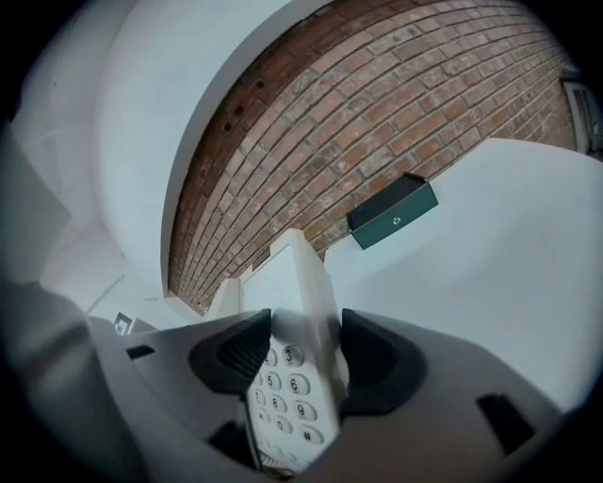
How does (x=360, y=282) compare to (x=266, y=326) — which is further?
(x=360, y=282)

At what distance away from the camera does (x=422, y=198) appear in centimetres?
29.0

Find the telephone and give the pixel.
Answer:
[297,284]

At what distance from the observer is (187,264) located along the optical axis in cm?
101.1

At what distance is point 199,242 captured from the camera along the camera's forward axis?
0.814 m

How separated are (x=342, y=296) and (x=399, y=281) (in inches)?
5.78

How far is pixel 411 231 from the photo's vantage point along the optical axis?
1.033 feet

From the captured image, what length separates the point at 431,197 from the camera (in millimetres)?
281

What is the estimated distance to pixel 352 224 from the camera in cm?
41.9

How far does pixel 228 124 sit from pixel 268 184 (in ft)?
0.956

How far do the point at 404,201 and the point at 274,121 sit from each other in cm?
47.6

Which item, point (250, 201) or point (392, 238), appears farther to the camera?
point (250, 201)

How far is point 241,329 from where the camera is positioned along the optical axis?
0.210ft

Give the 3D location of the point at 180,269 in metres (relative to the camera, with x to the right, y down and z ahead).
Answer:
(-1.181, 0.262, 1.113)

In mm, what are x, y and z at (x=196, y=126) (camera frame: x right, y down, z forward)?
(-377, -408, 350)

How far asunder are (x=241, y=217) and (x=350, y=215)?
0.480 metres

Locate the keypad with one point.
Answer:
(287,391)

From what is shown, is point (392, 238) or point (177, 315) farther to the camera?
point (177, 315)

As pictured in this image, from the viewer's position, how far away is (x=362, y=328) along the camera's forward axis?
0.068 meters
